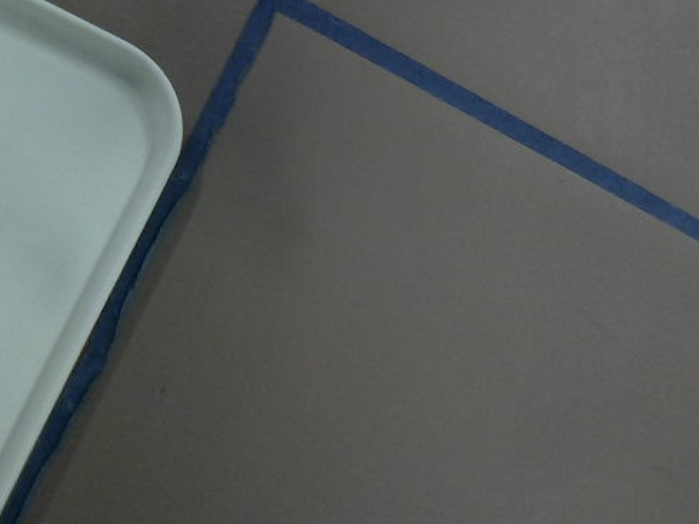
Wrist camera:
Judging by eye, pixel (x=10, y=4) is 24.8 cm from the camera.
The z-distance from the camera to pixel (x=491, y=446) is 29.2 cm.
Pixel (x=72, y=207) appears at a camera distance of 25.4 cm.
The photo places pixel (x=350, y=257) at a depth of 28.0 cm.
The 3D distance between pixel (x=641, y=262) and pixel (x=350, y=257) comes to 14.1 cm.
From the viewpoint of this photo, pixel (x=388, y=170) is 28.4 cm away.
Pixel (x=413, y=124) appears at a camera distance of 28.7 cm.
